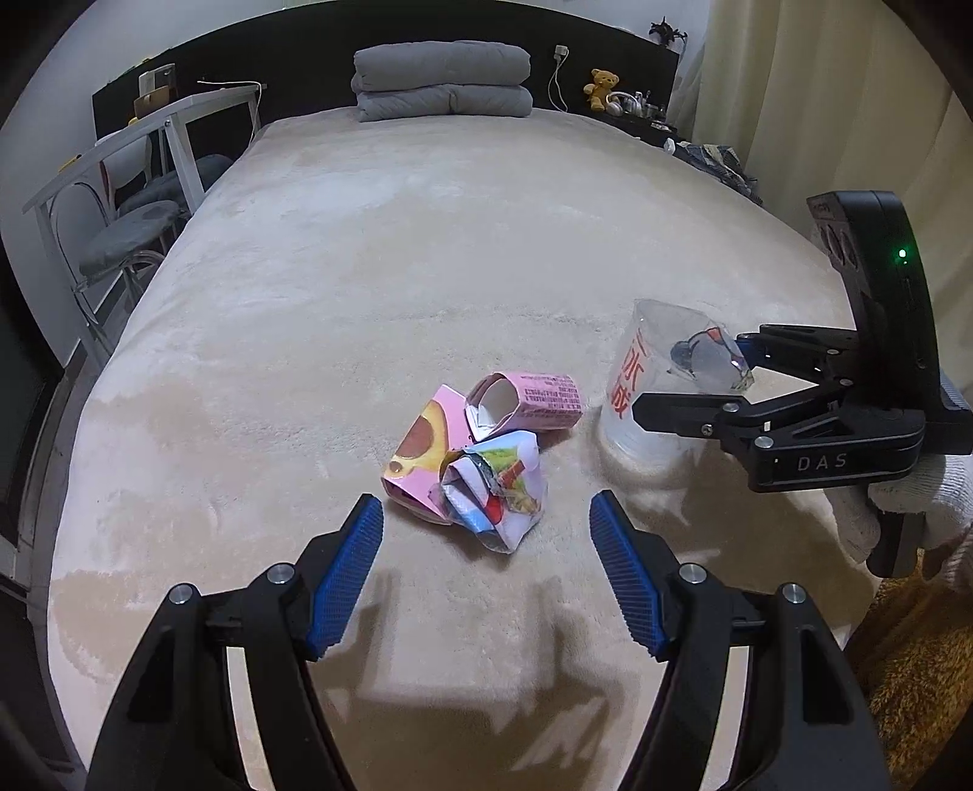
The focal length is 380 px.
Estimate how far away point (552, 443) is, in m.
0.21
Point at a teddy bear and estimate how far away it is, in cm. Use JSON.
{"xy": [596, 94], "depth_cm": 136.3}
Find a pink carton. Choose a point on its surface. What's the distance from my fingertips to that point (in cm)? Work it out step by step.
Where the fingertips would meet: at (488, 504), depth ≈ 13.1 cm
Pink carton: at (505, 402), depth ≈ 17.2 cm
Ahead = object depth - fingertip depth = 17.2 - 13.1 = 4.1 cm
Right of the fingertips ≈ 0.7 cm
Down from the fingertips ≈ -3.7 cm
Total distance = √(ahead² + right² + down²) = √(4.1² + 0.7² + (-3.7)²) = 5.6 cm
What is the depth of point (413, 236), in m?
0.35
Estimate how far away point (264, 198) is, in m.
0.43
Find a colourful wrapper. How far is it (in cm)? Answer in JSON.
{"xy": [494, 487], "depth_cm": 14.9}
